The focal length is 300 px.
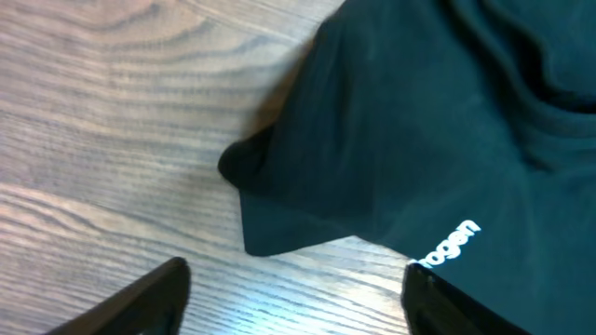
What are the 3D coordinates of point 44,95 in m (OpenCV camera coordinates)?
(-0.144, -0.041, 0.169)

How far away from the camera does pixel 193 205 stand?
0.588ft

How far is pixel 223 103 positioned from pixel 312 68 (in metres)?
0.056

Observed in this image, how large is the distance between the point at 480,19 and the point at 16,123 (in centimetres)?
26.6

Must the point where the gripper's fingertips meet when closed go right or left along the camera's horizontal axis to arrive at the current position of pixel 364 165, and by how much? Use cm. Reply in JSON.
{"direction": "right", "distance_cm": 3.8}

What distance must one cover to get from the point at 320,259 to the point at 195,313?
3.28 inches

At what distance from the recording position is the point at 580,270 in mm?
194

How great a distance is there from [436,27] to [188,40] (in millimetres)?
141

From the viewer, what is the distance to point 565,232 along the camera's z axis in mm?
190

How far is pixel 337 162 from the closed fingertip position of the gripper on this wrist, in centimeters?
9.0

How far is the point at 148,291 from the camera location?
0.071m

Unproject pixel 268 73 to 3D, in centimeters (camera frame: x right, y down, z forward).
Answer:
(-1.8, -5.5, 17.8)

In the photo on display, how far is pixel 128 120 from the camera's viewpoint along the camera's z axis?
17.3cm

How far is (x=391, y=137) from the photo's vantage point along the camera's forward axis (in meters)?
0.172

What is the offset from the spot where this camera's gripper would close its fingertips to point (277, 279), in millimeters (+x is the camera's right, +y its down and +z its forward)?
(-12, 35, 91)

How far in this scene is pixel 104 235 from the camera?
0.578 ft

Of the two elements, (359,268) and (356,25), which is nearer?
(356,25)

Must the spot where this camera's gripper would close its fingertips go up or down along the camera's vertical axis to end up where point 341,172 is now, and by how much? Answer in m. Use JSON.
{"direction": "up", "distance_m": 0.031}

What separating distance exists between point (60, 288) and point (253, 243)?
0.117 m

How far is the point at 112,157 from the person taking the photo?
174 millimetres

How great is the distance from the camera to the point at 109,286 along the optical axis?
0.585 feet

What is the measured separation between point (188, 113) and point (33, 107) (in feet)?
0.282

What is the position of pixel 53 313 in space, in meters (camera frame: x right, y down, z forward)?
(-0.145, 0.086, 0.177)
